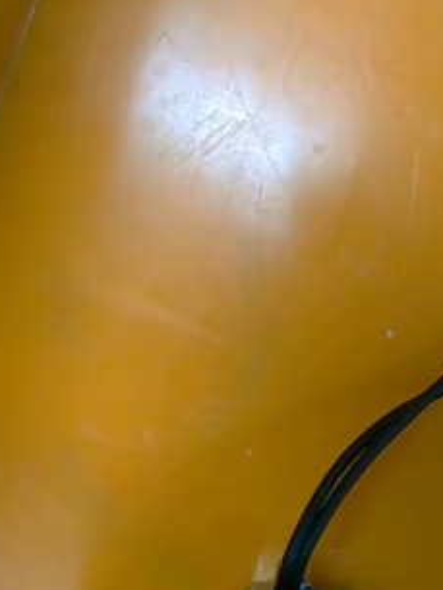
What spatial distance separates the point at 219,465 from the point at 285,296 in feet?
0.088

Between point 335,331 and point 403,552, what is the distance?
34 mm

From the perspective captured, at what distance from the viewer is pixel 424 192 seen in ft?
0.348

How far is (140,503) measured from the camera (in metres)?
0.114

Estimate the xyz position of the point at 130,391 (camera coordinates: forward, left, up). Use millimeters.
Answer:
(113, 13, -14)

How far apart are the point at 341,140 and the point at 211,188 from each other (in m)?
0.019

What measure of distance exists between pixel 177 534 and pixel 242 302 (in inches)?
1.43

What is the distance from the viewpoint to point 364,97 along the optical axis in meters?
0.106

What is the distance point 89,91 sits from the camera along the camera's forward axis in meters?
0.111

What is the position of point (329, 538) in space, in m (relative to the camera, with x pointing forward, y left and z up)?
(0.111, -0.016, -0.036)

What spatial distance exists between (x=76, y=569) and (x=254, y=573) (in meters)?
0.027

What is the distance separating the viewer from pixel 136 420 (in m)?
0.113

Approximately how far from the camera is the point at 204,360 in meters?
0.111

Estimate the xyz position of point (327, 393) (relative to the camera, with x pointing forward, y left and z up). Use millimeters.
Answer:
(109, -15, -14)

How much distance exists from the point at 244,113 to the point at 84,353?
0.042 metres

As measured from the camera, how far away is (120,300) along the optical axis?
112 millimetres

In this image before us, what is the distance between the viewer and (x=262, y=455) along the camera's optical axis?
0.111 metres

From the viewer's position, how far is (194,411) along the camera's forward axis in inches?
4.40
